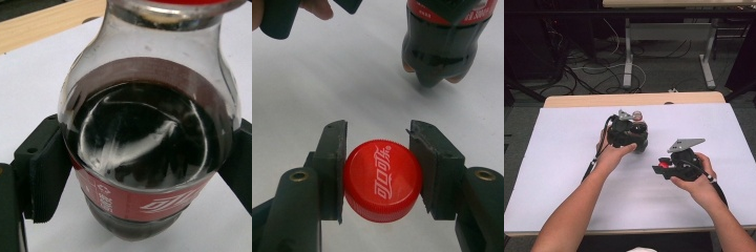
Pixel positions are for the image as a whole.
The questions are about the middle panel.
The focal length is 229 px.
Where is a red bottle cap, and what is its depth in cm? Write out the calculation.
Pixel: (383, 180)
Edge pixels: (382, 140), (382, 222)
Apparent span = 222 - 140 = 82 px
Real span: about 3.0 cm
Depth = focal length * real span / apparent span = 229 * 3.0 / 82 = 8.4 cm
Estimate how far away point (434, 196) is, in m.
0.078
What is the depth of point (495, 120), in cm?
21.2
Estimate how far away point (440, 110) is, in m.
0.224
